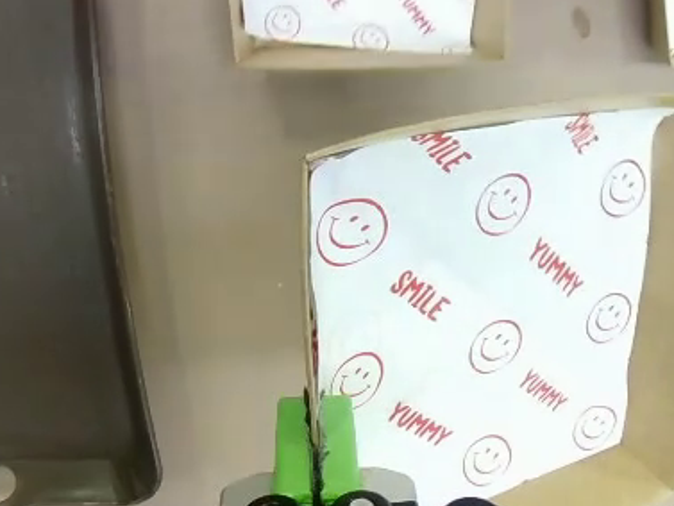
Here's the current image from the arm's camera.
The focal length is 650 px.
estimated depth of the surface at (x=199, y=408): 36.3 cm
the surface at (x=165, y=358) or the surface at (x=505, y=179) in front: The surface at (x=505, y=179)
depth of the surface at (x=163, y=269): 33.8 cm
the surface at (x=606, y=149)/the surface at (x=50, y=455) farther from lens: The surface at (x=50, y=455)
camera range to the surface at (x=574, y=142): 15.4 cm
estimated 3D distance, the surface at (x=163, y=269) to the surface at (x=165, y=358): 5.3 cm
Distance (the surface at (x=606, y=149), the surface at (x=505, y=179)): 3.5 cm
